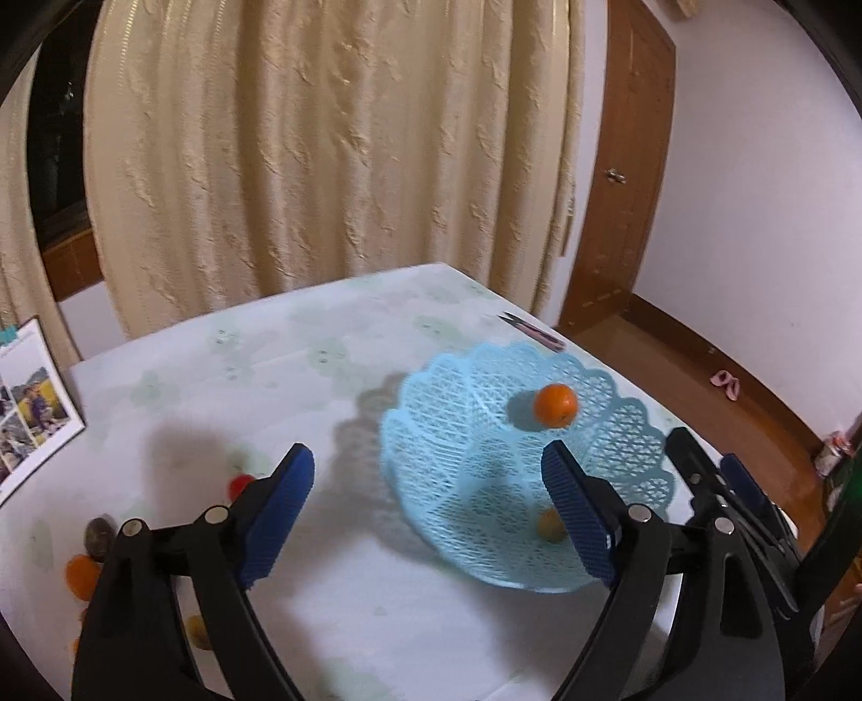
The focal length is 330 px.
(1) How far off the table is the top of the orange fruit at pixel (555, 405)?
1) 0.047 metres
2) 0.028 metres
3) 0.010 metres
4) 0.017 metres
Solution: 1)
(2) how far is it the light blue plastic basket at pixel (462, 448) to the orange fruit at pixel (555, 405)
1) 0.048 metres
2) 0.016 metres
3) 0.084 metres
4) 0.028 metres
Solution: 3)
